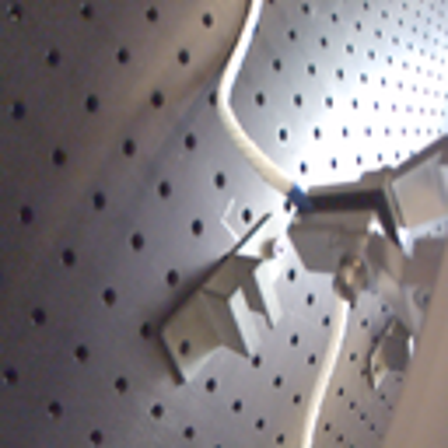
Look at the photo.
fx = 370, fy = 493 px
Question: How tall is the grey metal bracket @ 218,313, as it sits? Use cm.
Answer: About 2.9 centimeters.

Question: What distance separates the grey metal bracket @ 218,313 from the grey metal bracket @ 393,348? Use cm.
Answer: About 21.1 centimeters.

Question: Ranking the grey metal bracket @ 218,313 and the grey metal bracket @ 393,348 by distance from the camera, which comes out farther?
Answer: The grey metal bracket @ 393,348.

